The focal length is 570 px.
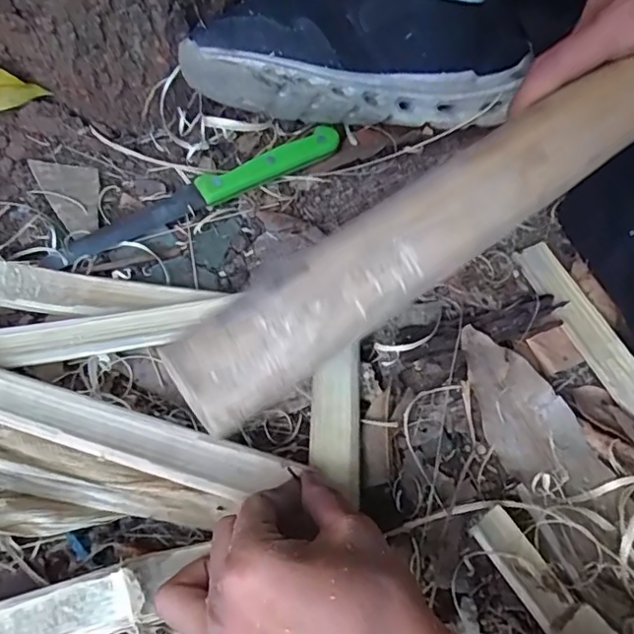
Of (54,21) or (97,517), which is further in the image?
(54,21)

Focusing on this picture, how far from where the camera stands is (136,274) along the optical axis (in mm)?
382

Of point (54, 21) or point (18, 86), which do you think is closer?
point (54, 21)

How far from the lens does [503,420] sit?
34.1 centimetres

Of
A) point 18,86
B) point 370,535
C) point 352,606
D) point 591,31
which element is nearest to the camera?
point 352,606

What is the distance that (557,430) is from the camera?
0.341 metres

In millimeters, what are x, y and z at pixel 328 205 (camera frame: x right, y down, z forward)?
(8, -84, 427)

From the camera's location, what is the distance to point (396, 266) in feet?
0.759

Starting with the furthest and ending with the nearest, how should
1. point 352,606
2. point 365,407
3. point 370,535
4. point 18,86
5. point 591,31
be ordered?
point 18,86 → point 365,407 → point 591,31 → point 370,535 → point 352,606

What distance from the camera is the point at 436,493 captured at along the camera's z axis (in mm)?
333

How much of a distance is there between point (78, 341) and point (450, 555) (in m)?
0.248

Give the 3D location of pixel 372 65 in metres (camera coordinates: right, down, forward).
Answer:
(0.038, -0.175, 0.396)

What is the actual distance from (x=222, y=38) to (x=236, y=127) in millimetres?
74

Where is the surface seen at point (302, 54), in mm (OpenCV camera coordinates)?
(-10, -175, 377)

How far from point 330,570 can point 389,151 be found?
1.026ft

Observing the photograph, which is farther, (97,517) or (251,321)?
(97,517)

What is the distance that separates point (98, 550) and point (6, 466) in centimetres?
6.8

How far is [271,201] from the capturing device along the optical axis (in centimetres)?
42.1

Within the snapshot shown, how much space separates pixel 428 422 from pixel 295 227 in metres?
0.161

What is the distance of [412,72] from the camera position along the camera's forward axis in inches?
15.94

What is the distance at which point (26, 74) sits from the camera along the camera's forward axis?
418 mm

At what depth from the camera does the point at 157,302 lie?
1.177 ft

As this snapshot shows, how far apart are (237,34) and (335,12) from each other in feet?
0.242
